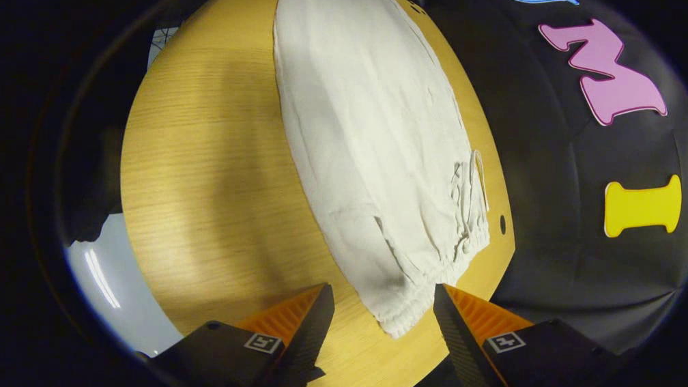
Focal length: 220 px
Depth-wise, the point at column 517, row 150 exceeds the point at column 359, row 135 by 33.6 centimeters.
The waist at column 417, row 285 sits 19.3 centimeters from the camera.
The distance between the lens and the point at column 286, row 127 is 14.3 centimeters.
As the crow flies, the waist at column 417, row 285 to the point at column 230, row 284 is 17.1 centimeters.
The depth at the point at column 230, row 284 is 10.6 centimeters.
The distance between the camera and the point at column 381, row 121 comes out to 20.5 centimeters.
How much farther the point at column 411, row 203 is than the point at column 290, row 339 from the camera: 14.2 centimeters.
